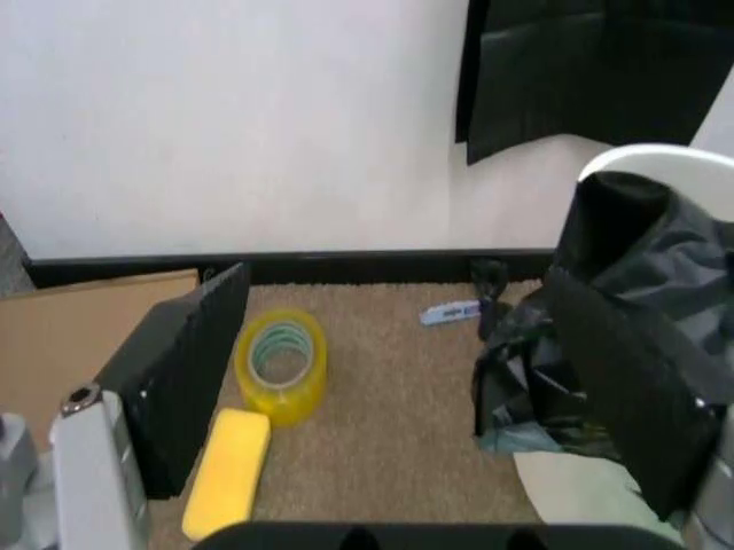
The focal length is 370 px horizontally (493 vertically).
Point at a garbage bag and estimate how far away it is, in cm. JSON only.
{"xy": [610, 363], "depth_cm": 9.3}
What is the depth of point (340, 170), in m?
0.518
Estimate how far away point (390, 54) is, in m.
0.438
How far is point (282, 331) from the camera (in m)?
0.534
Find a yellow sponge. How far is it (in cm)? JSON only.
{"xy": [225, 484], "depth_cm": 41.3}
